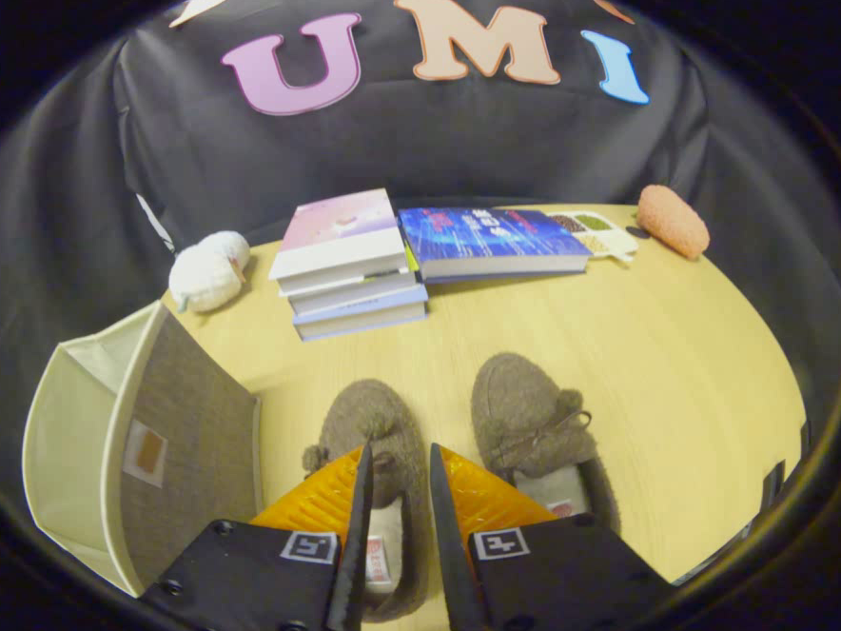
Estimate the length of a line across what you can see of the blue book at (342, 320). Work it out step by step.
Physical span ≈ 17.3 cm
Edges: (297, 331), (426, 300)
Span in pixels = sqrt((426 - 297)^2 + (331 - 300)^2) = 133 px
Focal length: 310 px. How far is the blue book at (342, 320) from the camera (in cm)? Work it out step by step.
Depth = focal length * physical span / span in pixels = 310 * 17.3 / 133 = 40.3 cm
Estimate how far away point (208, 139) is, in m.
0.49
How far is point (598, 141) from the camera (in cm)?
53.2
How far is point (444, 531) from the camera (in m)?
0.07
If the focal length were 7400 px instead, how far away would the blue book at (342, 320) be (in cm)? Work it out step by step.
Depth = focal length * physical span / span in pixels = 7400 * 17.3 / 133 = 962.6 cm
